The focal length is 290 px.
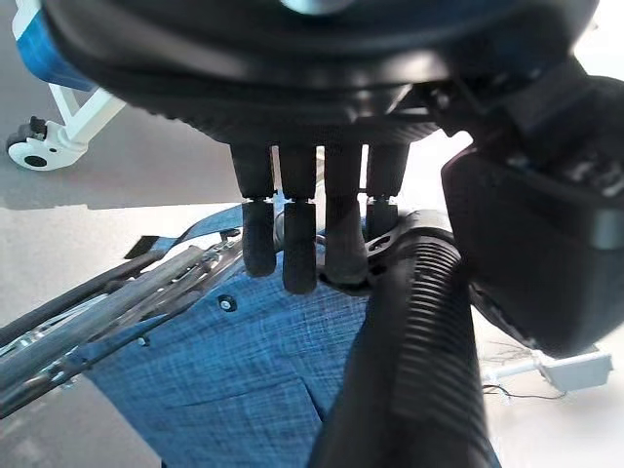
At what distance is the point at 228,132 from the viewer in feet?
0.249

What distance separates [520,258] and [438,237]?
0.031 meters

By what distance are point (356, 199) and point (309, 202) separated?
0.022 metres

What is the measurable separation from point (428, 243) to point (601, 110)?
0.048m

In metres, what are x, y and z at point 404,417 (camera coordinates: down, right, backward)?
(0.027, 0.012, -0.046)

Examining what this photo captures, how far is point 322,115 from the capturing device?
0.061 m

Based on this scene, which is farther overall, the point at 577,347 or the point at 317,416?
the point at 317,416

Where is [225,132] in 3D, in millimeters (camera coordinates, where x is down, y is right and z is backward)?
(-29, -26, -76)

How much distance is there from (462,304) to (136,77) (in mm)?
80

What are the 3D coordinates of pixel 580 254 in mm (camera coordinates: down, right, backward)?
(2, 46, -54)

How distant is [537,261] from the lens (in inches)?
2.40

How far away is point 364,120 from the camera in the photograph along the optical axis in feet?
0.250

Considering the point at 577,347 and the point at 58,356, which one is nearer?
the point at 577,347

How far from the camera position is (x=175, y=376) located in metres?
0.230

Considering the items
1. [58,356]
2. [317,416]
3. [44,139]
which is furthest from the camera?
[44,139]

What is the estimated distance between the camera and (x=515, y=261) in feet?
0.214

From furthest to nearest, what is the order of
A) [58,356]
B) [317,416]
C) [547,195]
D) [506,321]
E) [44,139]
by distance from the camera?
[44,139], [317,416], [58,356], [506,321], [547,195]

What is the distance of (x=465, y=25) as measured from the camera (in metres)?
0.046

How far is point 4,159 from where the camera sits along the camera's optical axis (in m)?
0.660

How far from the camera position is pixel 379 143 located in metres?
0.099

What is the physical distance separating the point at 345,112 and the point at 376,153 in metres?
0.048
